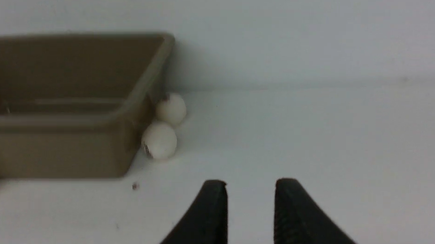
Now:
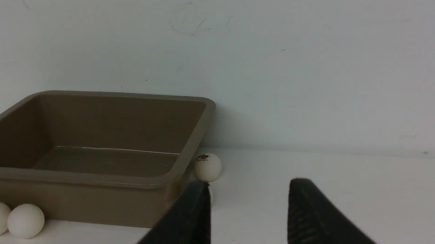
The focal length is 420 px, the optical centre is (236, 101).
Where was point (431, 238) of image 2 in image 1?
[416, 161]
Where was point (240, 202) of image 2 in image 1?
[208, 142]
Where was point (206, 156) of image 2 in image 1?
[168, 97]
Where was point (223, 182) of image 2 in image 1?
[188, 126]
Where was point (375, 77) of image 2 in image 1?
out of view
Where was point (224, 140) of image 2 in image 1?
[189, 82]
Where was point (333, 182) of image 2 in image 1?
[308, 115]
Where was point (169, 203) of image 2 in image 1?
[126, 146]
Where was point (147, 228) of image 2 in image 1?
[105, 178]
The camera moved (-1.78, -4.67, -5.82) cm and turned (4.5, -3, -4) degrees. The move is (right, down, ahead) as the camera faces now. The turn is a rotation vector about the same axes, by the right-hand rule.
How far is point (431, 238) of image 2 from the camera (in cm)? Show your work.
Same point in image 1: (416, 161)
Lens distortion: small
With the camera's turn undone = (416, 161) rotated by (-4.5, 3, 4) degrees = (440, 211)
Disparity in y = 211 - 238 = -27 px
Pixels from centre = 211 - 101 = 110 px
Depth = (focal length × move down - pixels from centre × move ahead) / disparity = (420 × (-4.67) - 110 × (-5.82)) / (-27) = (-1961.4 - (-640.2)) / (-27) = -1321.2 / (-27) = 48.9 cm
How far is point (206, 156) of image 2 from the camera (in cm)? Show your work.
Same point in image 1: (168, 97)
Lens distortion: small
With the camera's turn undone = (168, 97) rotated by (-4.5, 3, 4) degrees = (190, 126)
Disparity in y = 126 - 156 = -30 px
Pixels from centre = 126 - 101 = 25 px
Depth = (focal length × move down - pixels from centre × move ahead) / disparity = (420 × (-4.67) - 25 × (-5.82)) / (-30) = (-1961.4 - (-145.5)) / (-30) = -1815.9 / (-30) = 60.5 cm
